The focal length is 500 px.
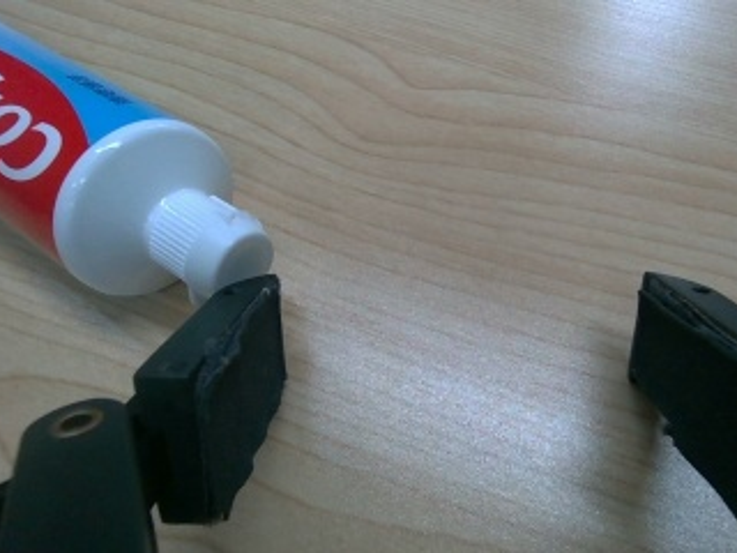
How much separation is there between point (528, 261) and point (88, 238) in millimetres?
92

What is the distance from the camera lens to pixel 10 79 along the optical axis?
0.107 meters

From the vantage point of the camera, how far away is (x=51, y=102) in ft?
0.335

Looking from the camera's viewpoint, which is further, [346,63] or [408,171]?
[346,63]

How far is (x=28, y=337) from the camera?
0.120 meters

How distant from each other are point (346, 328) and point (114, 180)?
54mm

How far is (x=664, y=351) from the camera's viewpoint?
0.077 m

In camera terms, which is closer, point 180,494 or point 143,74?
point 180,494

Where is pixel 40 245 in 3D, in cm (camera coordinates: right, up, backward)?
(-6.3, 0.6, -10.2)

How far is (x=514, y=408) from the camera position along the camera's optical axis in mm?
102

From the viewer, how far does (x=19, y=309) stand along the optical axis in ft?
0.406

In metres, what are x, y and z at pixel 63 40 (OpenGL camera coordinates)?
(-0.099, 0.078, -0.173)

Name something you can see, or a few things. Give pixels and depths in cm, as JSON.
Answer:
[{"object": "tube", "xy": [54, 148], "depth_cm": 9.5}]

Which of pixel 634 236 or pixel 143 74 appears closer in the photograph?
pixel 634 236

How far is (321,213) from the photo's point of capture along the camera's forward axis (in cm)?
13.0

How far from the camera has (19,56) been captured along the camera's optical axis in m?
0.114

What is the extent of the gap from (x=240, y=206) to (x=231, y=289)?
4.4 cm

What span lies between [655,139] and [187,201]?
0.121 metres
